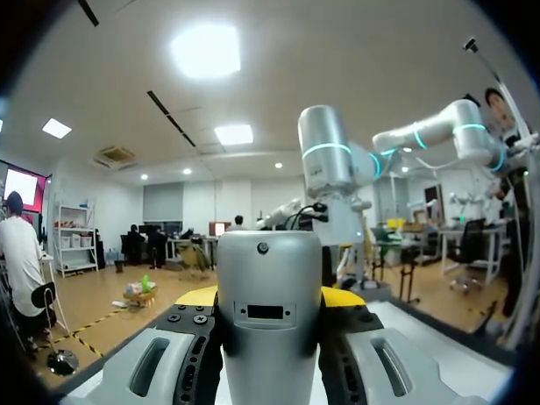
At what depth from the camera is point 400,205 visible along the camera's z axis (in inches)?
155.45

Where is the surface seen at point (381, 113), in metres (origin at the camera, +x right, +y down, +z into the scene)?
(1.720, -1.404, 2.265)

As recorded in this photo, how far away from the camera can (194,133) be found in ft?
9.360

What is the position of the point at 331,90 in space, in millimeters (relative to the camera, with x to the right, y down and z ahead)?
(776, -1435, 1966)

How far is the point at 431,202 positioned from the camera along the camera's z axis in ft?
11.774

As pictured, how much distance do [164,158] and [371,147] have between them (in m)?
4.557

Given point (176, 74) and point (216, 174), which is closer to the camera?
point (176, 74)

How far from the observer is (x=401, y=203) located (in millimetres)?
3961

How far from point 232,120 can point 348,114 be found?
178.5cm

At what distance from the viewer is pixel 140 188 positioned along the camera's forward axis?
4.924 metres

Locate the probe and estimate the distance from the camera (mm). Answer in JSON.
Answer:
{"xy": [269, 325], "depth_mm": 66}

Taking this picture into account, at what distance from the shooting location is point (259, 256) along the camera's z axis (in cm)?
7.3

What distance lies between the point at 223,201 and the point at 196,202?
0.787m

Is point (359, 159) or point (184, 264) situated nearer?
point (359, 159)

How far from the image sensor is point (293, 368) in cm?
6.1

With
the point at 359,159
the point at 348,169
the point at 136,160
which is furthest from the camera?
the point at 136,160

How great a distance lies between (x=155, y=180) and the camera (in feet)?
15.239

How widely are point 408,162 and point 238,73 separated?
436.9 cm
